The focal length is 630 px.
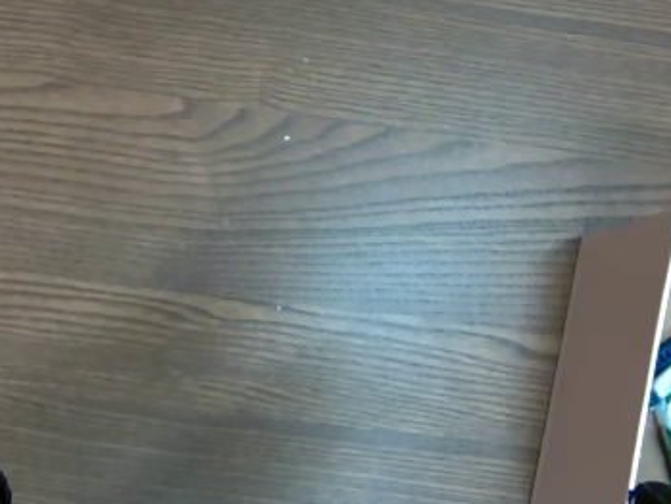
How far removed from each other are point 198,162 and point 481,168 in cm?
18.3

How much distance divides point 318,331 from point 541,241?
157mm

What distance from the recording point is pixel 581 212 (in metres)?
0.416

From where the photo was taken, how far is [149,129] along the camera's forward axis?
0.398 metres

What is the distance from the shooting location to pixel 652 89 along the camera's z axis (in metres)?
0.429

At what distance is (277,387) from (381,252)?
108mm

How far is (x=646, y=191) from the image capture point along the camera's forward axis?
42.1cm

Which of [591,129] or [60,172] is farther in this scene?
[591,129]

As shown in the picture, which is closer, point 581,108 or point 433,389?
point 433,389

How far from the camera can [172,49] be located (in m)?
0.404

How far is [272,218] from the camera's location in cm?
39.8

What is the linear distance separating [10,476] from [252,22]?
1.058ft

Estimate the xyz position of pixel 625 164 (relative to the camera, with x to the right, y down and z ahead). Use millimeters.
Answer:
(193, -58, 422)

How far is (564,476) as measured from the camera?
1.173 ft

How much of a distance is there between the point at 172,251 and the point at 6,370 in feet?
0.408

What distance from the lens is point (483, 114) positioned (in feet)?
1.368

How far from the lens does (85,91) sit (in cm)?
39.7

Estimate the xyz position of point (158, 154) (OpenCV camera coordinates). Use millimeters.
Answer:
(-112, -61, 396)

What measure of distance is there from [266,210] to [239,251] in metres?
0.031

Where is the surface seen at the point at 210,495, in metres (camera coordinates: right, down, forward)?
(-0.077, 0.150, 0.377)
